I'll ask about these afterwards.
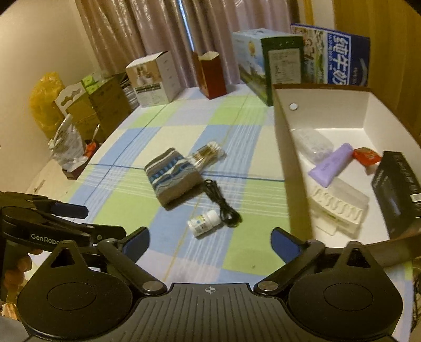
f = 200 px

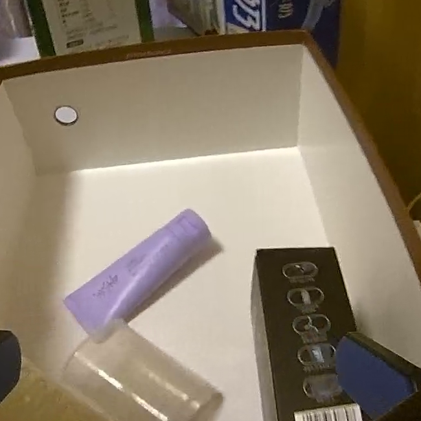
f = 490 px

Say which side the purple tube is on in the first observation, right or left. right
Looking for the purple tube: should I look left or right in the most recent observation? left
